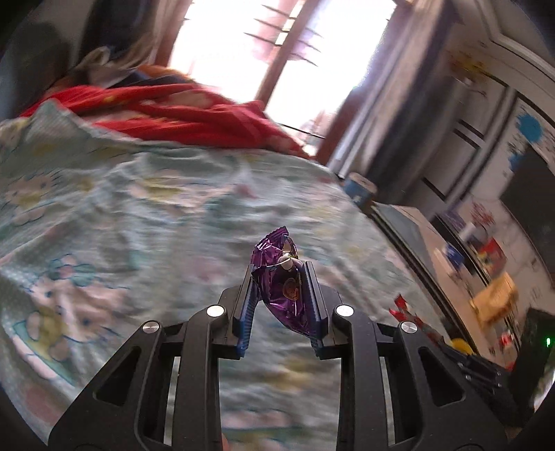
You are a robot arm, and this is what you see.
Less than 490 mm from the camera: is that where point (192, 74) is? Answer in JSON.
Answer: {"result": false}
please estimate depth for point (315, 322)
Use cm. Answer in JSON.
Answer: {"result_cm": 7.3}
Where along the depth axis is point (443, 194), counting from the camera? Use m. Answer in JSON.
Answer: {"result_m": 1.896}
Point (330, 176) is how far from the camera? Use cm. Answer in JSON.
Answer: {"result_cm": 46.8}
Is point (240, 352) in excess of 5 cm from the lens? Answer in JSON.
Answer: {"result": true}
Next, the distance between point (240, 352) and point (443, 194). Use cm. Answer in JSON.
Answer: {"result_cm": 266.9}
